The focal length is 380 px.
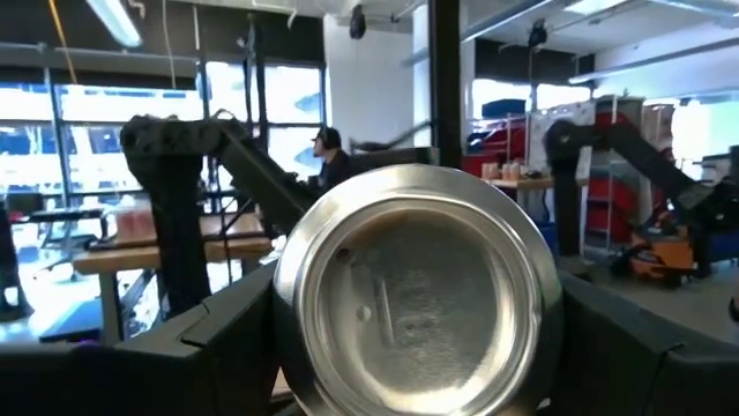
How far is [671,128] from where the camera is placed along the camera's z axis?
3.804 metres

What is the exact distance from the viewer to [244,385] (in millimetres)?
71

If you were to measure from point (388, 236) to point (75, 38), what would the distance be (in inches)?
186.94

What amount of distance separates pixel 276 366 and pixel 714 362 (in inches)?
3.13

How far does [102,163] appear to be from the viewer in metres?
3.571

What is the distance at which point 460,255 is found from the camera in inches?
3.18

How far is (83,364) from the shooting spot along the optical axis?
1.41 inches

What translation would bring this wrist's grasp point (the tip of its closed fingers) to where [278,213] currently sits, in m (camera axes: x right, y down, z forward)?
(-0.106, -0.017, 0.271)

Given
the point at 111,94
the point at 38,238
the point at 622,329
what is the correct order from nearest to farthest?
the point at 622,329, the point at 38,238, the point at 111,94

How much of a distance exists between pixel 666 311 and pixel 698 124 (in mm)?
2451

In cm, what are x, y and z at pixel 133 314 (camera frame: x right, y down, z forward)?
(-120.8, 51.9, 186.4)

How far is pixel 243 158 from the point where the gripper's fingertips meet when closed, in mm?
325

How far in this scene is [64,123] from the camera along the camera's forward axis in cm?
349.5

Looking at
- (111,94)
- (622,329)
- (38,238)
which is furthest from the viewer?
(111,94)

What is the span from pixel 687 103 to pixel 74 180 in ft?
20.797

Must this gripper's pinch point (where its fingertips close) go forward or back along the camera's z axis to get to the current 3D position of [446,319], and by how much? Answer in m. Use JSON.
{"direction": "back", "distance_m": 0.028}

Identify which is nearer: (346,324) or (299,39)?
(346,324)

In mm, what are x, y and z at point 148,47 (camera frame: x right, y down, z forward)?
(-2229, -1621, 3667)

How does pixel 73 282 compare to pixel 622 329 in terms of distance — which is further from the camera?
pixel 73 282

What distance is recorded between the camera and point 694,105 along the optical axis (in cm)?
394.8

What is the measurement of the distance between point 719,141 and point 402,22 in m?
3.537

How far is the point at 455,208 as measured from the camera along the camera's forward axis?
0.253 ft

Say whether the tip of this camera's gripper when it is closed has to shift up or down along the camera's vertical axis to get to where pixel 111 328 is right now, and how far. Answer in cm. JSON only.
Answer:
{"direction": "down", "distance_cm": 47.9}

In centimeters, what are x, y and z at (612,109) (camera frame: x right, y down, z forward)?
(235.8, -100.9, 365.0)

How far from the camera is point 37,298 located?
10.306ft

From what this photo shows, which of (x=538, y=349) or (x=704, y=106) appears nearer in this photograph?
(x=538, y=349)

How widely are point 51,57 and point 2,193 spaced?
4.348ft
